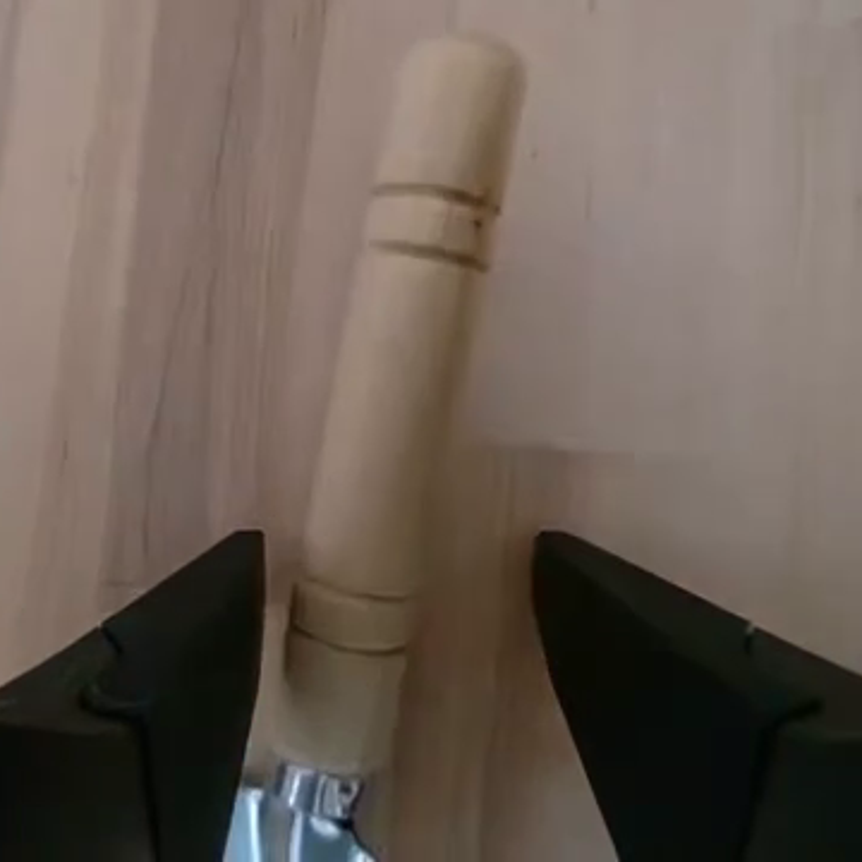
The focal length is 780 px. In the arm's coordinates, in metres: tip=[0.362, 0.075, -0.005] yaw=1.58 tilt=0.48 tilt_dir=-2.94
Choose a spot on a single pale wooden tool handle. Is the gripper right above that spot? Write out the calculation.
Single pale wooden tool handle: at (396, 410)
Where the gripper would land: (406, 573)
Offset right in the picture ≈ -0.001 m
Offset up in the picture ≈ 0.021 m
Picture right, in the arm's axes = (cos(yaw), sin(yaw)) = (cos(1.58), sin(1.58)) = (-0.009, 1.000)
Picture up, in the arm's axes = (-sin(yaw), cos(yaw)) = (-1.000, -0.009)
Move = offset right × picture right + offset up × picture up = -0.001 × (-0.009, 1.000) + 0.021 × (-1.000, -0.009) = (-0.021, -0.001) m
New position = tip + move = (0.362, 0.075) + (-0.021, -0.001) = (0.341, 0.074) m
Length of the move = √((-0.021)² + (-0.001)²) = 0.021 m
Lined up (within 0.02 m)? 0.021 ≥ 0.02, so no
